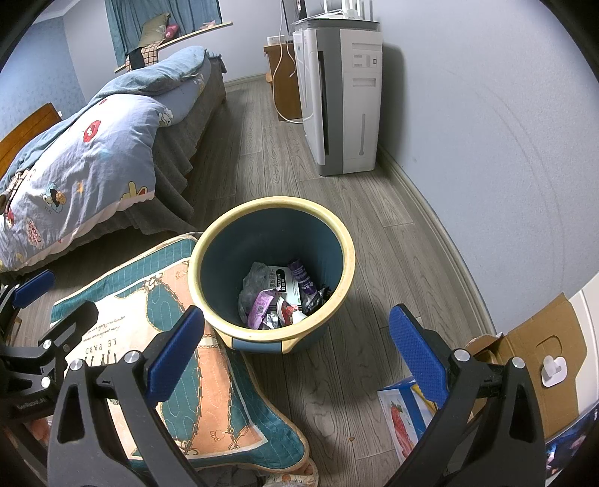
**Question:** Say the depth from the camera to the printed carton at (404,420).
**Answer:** 10.5 inches

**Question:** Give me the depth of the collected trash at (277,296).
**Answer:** 17.7 inches

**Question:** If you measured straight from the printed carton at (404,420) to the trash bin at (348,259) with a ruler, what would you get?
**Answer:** 11.5 inches

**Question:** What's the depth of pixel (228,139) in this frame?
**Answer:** 47.2 inches

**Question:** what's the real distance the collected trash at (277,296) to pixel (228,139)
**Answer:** 43.1 inches

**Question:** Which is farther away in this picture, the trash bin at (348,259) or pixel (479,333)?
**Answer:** pixel (479,333)

